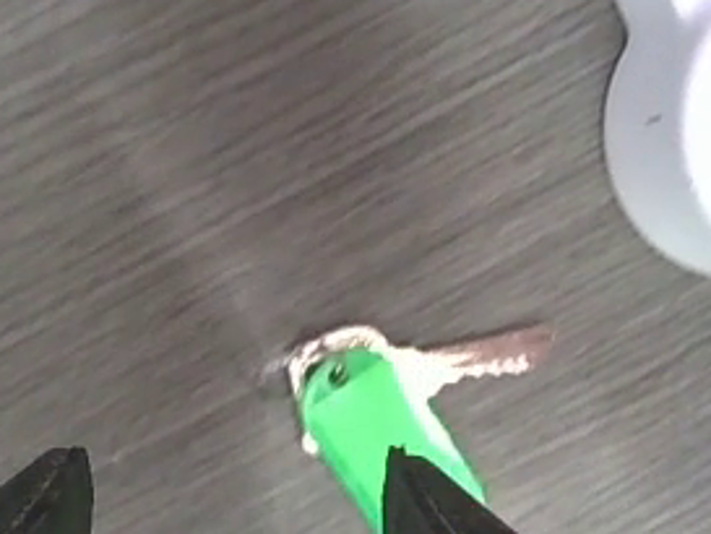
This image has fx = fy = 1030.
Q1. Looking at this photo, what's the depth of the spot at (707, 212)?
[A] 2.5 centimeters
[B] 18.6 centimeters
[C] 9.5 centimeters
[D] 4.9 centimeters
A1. B

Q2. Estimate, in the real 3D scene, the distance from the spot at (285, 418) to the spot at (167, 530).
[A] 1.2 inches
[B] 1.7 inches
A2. A

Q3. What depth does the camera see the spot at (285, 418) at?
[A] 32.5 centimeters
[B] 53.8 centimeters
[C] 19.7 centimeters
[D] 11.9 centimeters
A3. C

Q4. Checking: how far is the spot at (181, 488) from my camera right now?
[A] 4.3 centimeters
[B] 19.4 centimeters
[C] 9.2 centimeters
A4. B

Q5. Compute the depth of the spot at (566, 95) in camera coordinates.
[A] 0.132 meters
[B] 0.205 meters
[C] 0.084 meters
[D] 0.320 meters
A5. B

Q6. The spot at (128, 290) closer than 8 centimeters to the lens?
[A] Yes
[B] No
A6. B

